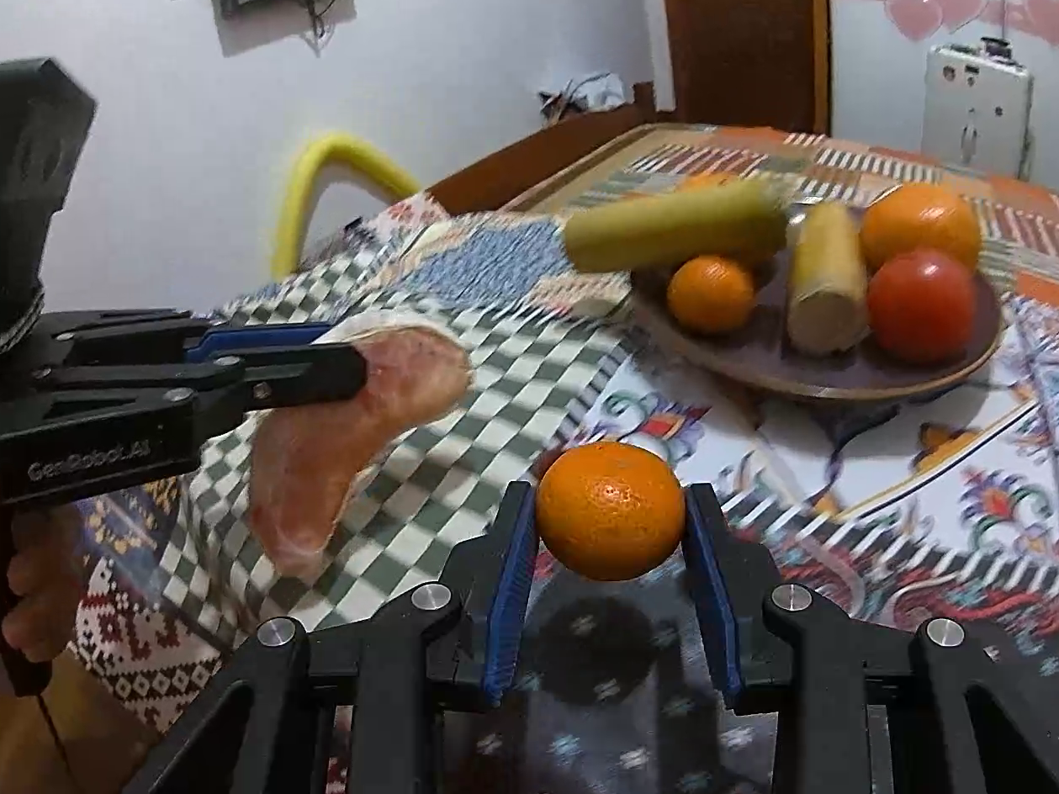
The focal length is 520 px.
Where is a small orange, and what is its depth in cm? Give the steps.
Position in the image: (608, 505)
Edge pixels: (536, 510), (684, 510)
Size in the image = 684 - 536 = 148 px
Physical size ≈ 3.2 cm
Distance from the camera = focal length * physical size / size in the image = 520 * 3.2 / 148 = 11.2 cm
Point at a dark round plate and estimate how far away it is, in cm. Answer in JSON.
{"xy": [743, 349], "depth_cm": 22.1}
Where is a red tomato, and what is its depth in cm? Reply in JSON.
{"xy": [921, 296], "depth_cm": 17.7}
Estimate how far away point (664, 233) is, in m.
0.224
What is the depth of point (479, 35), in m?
1.467
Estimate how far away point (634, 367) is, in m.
0.238
